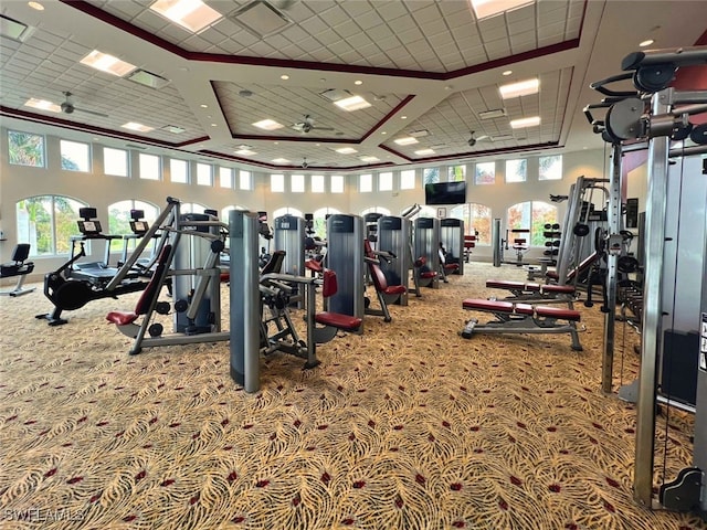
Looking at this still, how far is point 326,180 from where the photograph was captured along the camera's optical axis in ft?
54.9

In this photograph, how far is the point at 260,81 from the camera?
6.30 m

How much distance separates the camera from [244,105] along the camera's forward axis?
7.85 m

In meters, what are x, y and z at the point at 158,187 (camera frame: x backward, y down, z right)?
(-11.94, -2.58, -6.47)

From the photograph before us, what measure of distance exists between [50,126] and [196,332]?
8.06 m

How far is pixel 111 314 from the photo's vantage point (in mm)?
3631

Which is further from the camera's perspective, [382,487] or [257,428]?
[257,428]

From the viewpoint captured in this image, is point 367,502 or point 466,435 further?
point 466,435

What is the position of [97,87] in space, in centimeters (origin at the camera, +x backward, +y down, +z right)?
(-666, -328, -474)

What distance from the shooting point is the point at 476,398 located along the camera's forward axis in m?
2.75

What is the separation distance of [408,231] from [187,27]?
4.17 metres

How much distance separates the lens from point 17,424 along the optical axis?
2.37 metres

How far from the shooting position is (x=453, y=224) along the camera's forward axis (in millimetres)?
9906

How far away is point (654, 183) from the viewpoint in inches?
62.7

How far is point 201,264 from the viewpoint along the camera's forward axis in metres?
4.29

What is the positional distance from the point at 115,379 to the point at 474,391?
3.01 meters

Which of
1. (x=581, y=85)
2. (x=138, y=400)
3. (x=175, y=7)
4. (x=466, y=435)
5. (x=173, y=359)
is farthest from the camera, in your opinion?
(x=581, y=85)

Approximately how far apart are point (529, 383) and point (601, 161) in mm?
11640

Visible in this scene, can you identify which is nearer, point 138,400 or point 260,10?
point 138,400

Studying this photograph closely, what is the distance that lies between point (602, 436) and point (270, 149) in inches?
462

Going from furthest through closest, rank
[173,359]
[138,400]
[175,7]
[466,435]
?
1. [175,7]
2. [173,359]
3. [138,400]
4. [466,435]

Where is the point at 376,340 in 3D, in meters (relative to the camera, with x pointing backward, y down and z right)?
(-4.17, 0.88, 0.26)

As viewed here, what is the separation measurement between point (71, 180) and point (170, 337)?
8710 mm
